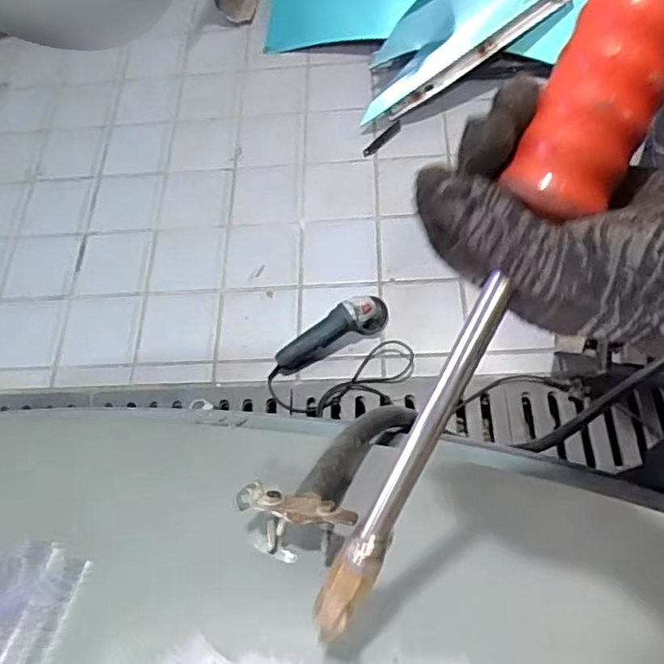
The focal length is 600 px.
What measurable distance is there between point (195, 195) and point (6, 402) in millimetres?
730

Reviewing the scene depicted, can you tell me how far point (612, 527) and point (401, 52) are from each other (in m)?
1.655

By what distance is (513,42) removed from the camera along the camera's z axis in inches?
67.57

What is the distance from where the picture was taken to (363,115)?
173.3 centimetres

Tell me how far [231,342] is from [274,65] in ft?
3.243

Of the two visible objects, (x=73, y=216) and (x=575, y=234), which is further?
(x=73, y=216)

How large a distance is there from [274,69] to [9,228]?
941 millimetres

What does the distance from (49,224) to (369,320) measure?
997 mm

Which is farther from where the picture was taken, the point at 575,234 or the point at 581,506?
the point at 581,506

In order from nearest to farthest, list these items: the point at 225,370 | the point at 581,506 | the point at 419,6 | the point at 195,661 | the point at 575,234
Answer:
the point at 575,234, the point at 195,661, the point at 581,506, the point at 225,370, the point at 419,6

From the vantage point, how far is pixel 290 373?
1.429m

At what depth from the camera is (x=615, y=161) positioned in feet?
0.800

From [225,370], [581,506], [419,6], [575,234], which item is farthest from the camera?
[419,6]

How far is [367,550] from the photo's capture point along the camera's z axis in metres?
0.316

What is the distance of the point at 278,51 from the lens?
1919 mm

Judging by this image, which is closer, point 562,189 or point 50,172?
point 562,189

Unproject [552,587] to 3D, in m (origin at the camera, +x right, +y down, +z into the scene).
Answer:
(0.147, 0.170, 0.398)

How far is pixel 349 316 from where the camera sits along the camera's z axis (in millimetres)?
1414

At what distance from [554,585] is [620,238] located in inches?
10.40

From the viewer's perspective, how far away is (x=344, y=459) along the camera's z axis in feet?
1.452

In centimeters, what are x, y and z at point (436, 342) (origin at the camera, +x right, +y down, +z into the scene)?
(25.3, 2.4, 144.7)

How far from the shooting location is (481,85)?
1.758 metres

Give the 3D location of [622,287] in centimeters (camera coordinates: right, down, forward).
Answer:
(11.5, -1.8, 23.7)
